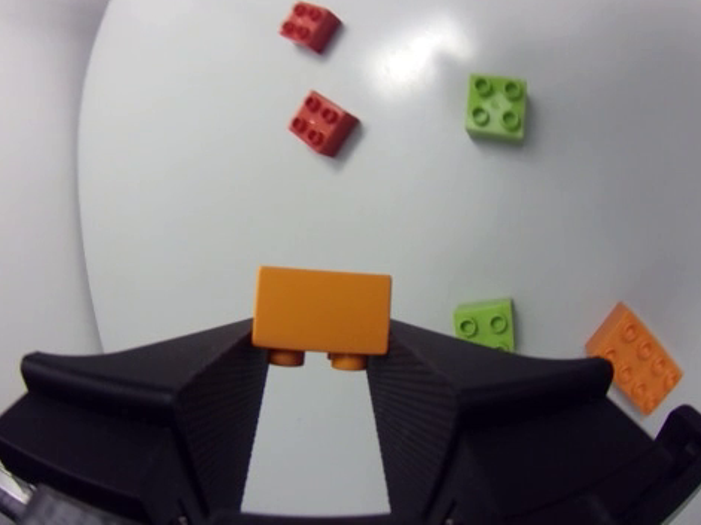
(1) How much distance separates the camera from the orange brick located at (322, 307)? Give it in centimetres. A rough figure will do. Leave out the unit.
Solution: 8
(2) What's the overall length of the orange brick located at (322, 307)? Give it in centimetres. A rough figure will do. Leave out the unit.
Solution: 3
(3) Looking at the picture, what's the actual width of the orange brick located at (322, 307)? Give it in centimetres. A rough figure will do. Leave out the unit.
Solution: 2
